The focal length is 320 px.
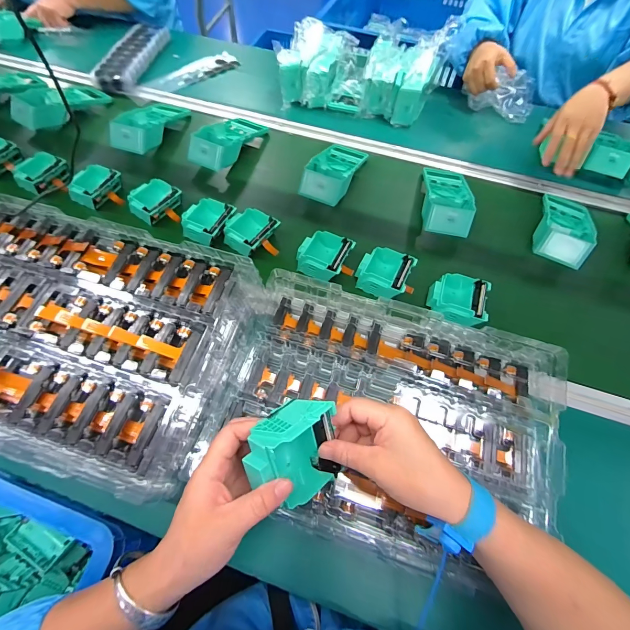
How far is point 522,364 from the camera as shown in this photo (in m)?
0.419

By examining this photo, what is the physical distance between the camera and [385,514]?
1.103ft

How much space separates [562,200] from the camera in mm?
661

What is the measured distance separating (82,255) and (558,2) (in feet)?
3.929

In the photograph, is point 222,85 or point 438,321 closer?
point 438,321

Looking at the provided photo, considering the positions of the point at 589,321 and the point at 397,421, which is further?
the point at 589,321

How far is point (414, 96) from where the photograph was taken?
0.703 m

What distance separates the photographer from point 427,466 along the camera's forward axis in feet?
0.832

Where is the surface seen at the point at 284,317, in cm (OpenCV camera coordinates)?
(-4.2, 0.3, 45.0)

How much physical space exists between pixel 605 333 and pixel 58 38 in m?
1.543

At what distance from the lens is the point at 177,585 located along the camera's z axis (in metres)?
0.232

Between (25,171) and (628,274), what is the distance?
1119mm

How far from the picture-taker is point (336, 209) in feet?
2.064

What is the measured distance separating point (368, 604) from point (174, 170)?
0.769 meters

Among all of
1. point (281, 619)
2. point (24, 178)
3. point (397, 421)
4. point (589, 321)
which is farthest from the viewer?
point (589, 321)

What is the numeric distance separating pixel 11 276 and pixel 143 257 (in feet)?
0.517

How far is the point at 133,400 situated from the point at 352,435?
22.4 centimetres

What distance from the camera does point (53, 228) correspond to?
427 millimetres

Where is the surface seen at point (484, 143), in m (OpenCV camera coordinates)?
(0.436, -0.443, 0.831)

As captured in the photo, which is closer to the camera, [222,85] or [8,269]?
[8,269]

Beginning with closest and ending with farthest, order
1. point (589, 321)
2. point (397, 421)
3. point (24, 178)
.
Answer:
point (397, 421)
point (24, 178)
point (589, 321)

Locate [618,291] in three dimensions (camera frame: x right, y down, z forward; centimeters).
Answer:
(56.5, -4.3, 60.0)

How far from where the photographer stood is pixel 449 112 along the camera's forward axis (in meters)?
0.816
